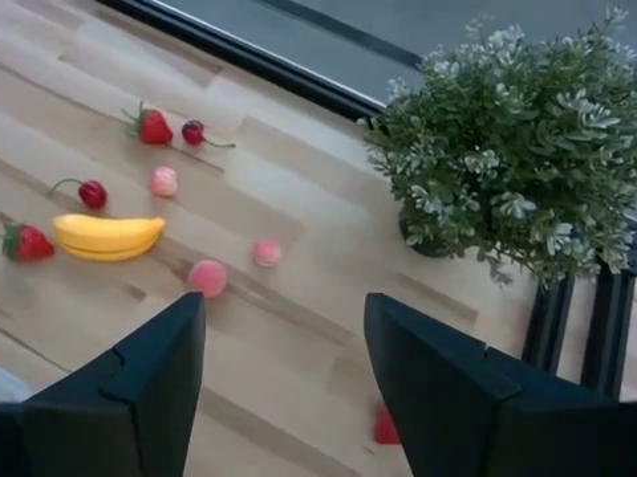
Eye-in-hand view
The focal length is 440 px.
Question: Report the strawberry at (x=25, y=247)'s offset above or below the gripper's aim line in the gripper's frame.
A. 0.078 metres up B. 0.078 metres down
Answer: B.

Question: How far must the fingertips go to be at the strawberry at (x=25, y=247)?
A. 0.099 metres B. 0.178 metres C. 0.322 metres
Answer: C.

